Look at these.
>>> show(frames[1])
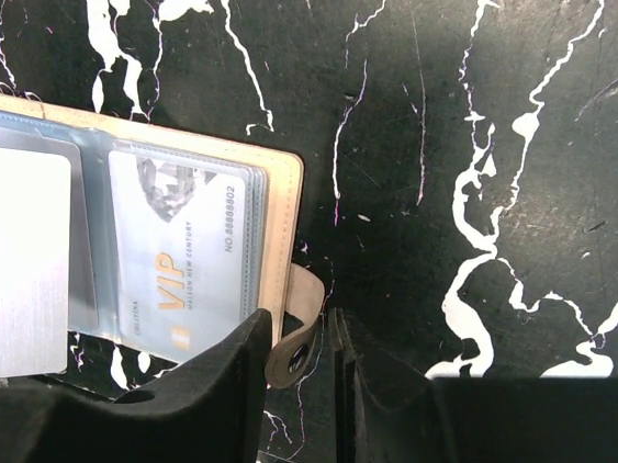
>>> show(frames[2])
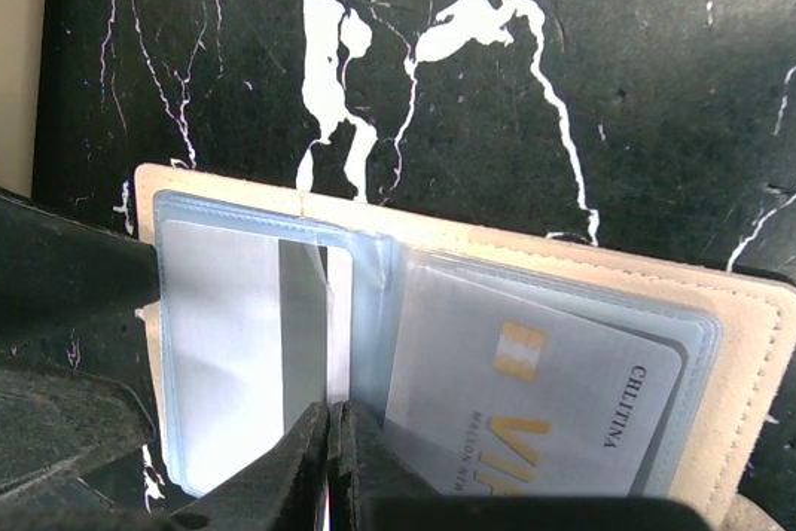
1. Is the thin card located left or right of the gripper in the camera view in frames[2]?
Right.
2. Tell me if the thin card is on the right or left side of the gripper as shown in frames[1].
Left.
